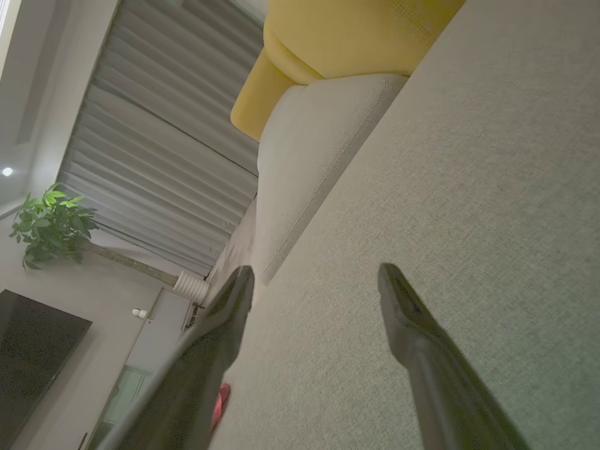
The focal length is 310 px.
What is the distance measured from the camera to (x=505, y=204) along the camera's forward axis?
0.574 feet

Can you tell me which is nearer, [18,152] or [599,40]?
[599,40]

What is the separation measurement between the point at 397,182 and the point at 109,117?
411.7cm

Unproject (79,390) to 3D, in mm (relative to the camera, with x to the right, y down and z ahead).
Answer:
(-1696, 1265, 2276)

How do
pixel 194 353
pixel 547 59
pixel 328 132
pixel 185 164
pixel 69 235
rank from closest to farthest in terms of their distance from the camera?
pixel 194 353
pixel 547 59
pixel 328 132
pixel 69 235
pixel 185 164

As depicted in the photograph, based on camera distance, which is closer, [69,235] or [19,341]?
[19,341]

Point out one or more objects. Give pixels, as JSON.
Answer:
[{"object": "red garment", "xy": [222, 399]}]

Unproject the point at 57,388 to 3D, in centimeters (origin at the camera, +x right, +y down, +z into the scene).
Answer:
(-181.2, 121.5, 220.8)

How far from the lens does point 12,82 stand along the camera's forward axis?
2842 millimetres

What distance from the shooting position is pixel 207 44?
11.283 feet

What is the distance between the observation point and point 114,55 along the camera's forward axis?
3.364 m

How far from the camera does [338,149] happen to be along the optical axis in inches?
25.68

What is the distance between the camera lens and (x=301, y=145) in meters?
0.897

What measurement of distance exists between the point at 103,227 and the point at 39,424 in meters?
2.537

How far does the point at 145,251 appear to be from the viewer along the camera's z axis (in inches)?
160.46

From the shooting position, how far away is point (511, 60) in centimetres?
23.3

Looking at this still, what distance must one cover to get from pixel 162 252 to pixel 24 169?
5.757ft

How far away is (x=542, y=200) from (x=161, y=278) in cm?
402.2
